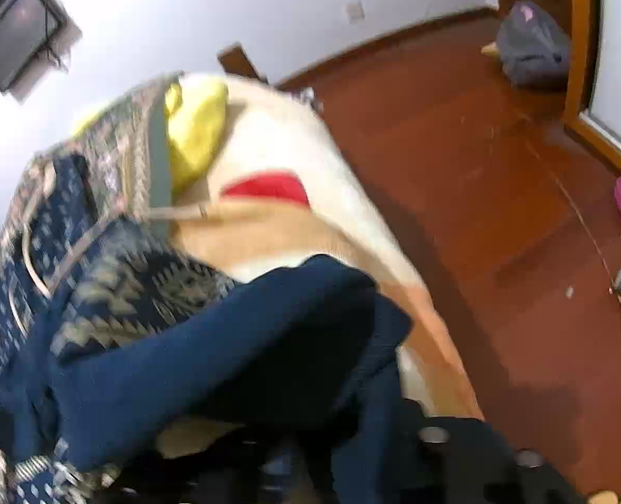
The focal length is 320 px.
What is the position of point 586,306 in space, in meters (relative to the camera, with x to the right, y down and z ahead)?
(0.607, 0.101, 0.512)

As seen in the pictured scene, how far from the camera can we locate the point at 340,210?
0.925ft

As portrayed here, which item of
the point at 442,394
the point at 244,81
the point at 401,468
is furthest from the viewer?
the point at 244,81

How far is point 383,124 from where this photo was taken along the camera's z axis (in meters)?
1.050

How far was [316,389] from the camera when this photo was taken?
7.8 centimetres

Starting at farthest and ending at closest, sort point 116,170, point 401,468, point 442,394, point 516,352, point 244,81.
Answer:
point 516,352, point 244,81, point 116,170, point 442,394, point 401,468

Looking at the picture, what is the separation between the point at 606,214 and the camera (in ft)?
1.883

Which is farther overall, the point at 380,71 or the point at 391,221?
the point at 380,71

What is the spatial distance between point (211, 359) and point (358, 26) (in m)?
1.697

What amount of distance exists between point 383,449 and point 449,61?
152.0 cm

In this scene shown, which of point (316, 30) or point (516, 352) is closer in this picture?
point (516, 352)

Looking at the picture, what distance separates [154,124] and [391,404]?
37.7 cm

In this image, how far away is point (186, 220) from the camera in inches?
9.11

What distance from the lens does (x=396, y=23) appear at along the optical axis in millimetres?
1320

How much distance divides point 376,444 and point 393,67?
59.65 inches

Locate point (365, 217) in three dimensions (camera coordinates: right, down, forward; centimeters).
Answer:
(4.8, -3.1, 28.2)

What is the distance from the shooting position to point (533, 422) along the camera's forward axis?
456mm

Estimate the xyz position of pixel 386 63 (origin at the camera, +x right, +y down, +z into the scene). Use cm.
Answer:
(32.9, -89.1, 128.8)

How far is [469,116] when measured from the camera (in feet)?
3.048

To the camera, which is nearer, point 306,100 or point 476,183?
point 476,183

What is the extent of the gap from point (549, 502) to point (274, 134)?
0.381m

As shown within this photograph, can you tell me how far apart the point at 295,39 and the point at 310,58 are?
135 millimetres

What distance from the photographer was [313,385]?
0.255ft
